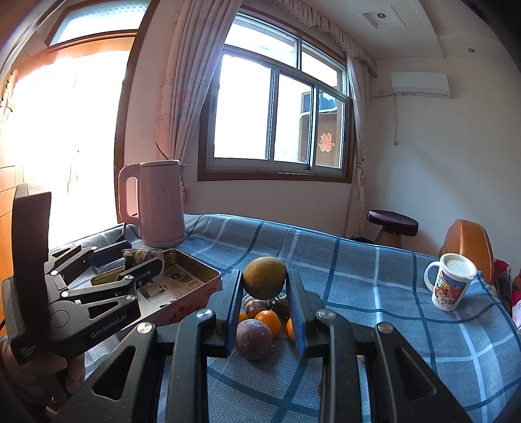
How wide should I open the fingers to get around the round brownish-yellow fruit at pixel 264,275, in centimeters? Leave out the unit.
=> 2.5
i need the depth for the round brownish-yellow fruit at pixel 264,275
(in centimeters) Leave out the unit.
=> 11.0
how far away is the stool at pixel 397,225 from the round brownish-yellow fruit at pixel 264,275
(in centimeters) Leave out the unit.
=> 202.7
